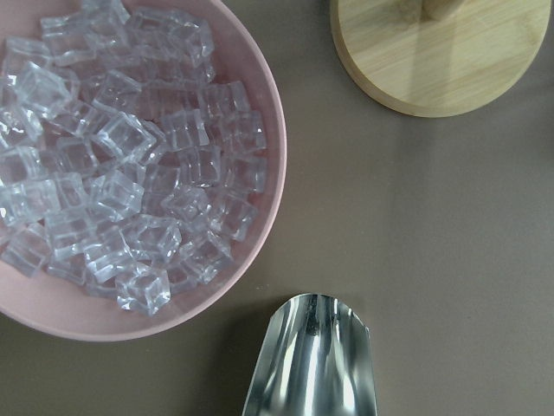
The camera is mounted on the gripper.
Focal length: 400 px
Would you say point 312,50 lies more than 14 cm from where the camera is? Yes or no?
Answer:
Yes.
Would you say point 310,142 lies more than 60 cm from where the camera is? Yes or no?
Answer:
No.
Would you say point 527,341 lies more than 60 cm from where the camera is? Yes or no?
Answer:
No.
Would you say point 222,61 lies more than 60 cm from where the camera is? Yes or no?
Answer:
No.
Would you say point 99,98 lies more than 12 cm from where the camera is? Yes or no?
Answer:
Yes.
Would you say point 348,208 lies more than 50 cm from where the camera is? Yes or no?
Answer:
No.
